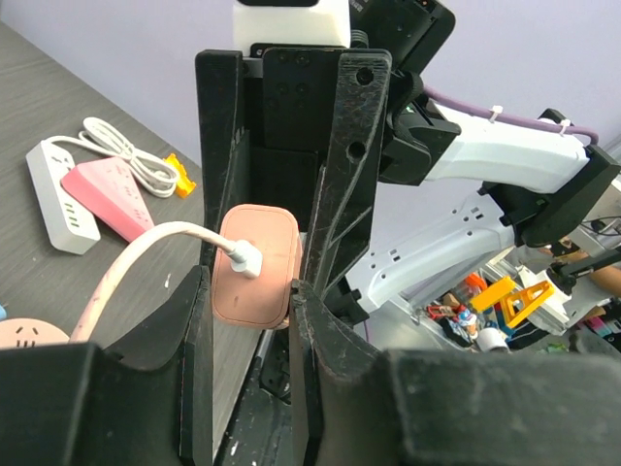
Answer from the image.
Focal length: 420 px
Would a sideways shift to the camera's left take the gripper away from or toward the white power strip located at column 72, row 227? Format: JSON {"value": "toward"}
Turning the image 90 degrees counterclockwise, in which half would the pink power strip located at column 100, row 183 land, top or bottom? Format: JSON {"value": "bottom"}
